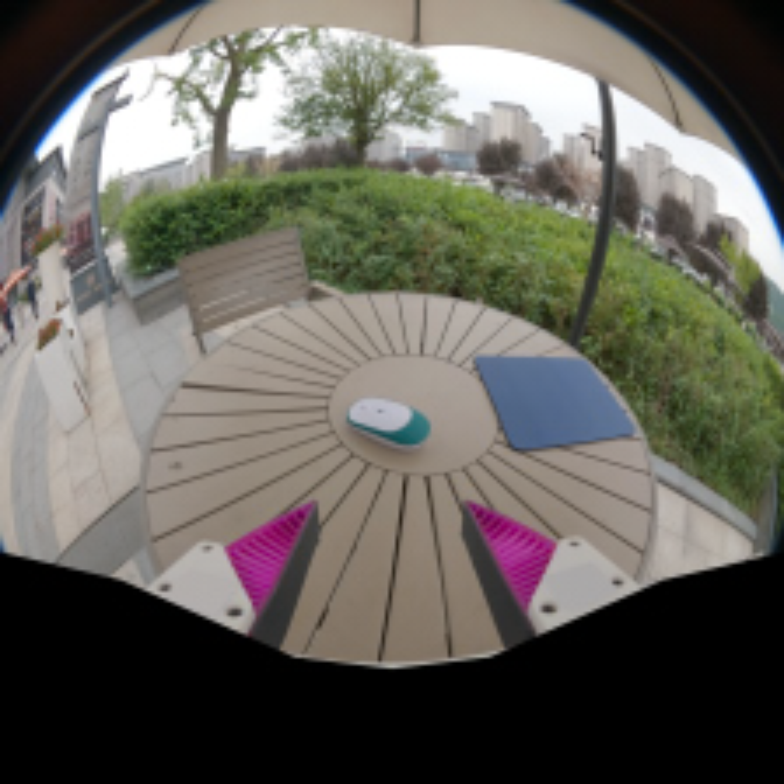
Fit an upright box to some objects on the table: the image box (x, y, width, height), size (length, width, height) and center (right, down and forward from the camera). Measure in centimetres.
1. white and teal mouse: [346, 399, 84, 53]; [9.7, 5.1, 2.8]; [-0.4, 4.0, 36.7] cm

